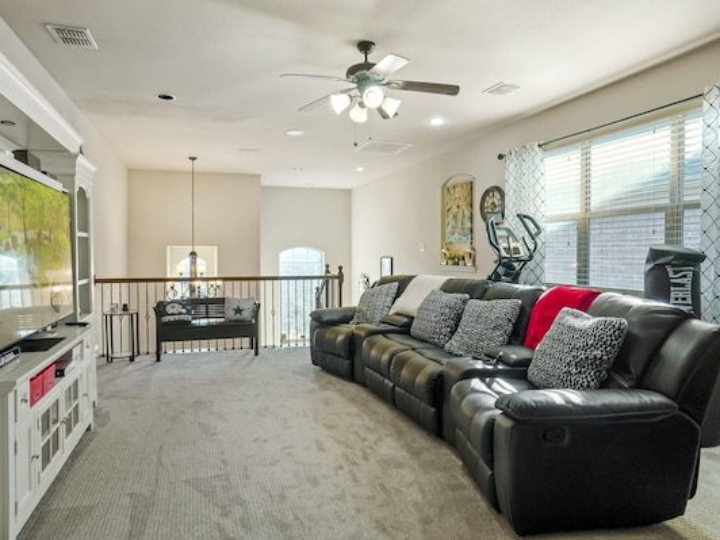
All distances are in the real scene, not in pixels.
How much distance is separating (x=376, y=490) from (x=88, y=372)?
214 centimetres

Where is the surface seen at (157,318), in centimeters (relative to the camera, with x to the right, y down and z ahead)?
(-230, 55, 516)

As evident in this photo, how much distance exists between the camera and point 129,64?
11.5ft

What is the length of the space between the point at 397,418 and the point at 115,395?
243cm

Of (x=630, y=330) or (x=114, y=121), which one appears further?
(x=114, y=121)

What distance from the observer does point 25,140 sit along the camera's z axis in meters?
2.66

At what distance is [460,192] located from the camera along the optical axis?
647 centimetres

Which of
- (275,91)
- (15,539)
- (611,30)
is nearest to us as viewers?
(15,539)

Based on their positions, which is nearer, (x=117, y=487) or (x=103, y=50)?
(x=117, y=487)

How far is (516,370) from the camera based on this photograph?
282 cm

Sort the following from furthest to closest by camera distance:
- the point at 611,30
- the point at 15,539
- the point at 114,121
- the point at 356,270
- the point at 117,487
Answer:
the point at 356,270
the point at 114,121
the point at 611,30
the point at 117,487
the point at 15,539

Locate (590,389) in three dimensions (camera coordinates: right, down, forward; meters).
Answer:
(1.12, 0.58, 2.32)

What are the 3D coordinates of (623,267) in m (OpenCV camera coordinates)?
(2.31, -0.02, 4.21)

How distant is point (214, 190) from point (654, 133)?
6.72 metres

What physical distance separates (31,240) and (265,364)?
3.06 metres

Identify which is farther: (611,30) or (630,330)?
(611,30)

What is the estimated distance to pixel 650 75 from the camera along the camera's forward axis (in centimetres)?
390

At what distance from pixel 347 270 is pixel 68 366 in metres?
8.15

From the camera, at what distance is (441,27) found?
122 inches

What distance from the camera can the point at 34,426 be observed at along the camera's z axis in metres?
1.99

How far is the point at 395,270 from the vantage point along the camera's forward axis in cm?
840

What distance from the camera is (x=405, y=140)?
6.12m

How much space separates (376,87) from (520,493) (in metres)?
2.47
